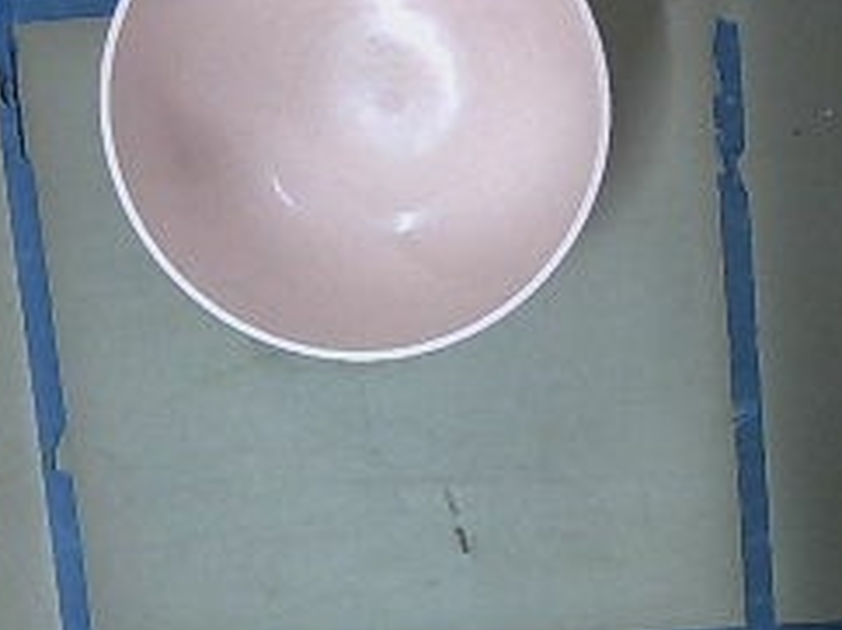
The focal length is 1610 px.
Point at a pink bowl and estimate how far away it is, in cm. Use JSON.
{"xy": [356, 74], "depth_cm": 52.8}
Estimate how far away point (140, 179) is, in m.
0.481
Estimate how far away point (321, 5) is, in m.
0.523
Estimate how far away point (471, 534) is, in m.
0.558
